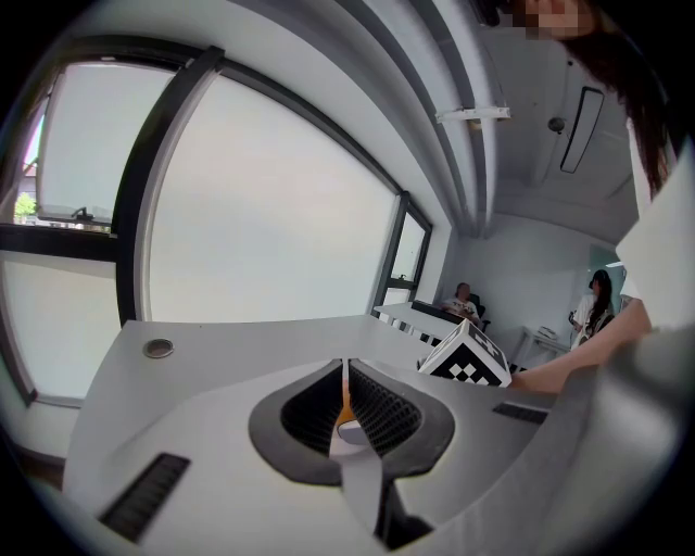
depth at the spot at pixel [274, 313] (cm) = 84
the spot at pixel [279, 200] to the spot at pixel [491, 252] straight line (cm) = 292
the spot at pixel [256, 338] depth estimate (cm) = 38
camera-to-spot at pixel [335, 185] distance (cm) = 89
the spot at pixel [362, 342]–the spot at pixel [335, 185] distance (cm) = 86
